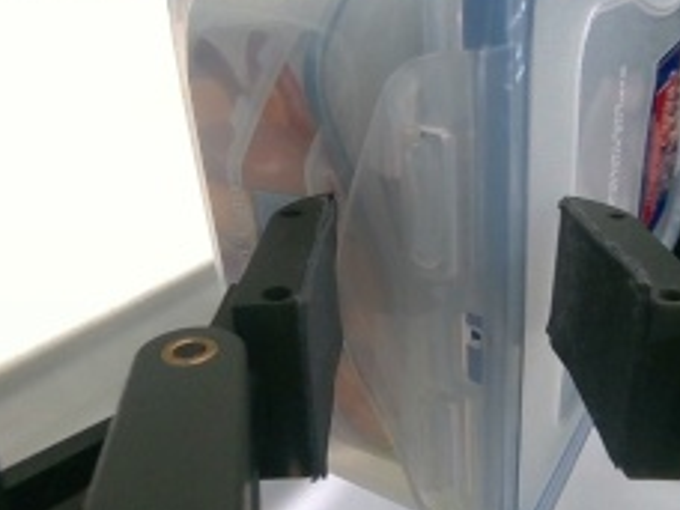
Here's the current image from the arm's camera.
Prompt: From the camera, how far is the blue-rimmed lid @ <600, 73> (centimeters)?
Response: 15.5

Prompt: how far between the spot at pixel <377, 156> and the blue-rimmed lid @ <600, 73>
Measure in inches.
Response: 2.8

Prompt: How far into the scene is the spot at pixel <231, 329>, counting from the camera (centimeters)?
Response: 8.6

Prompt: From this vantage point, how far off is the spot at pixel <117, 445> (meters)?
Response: 0.064

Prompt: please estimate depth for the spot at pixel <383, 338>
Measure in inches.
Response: 5.7

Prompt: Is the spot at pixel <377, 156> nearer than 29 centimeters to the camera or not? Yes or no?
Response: Yes

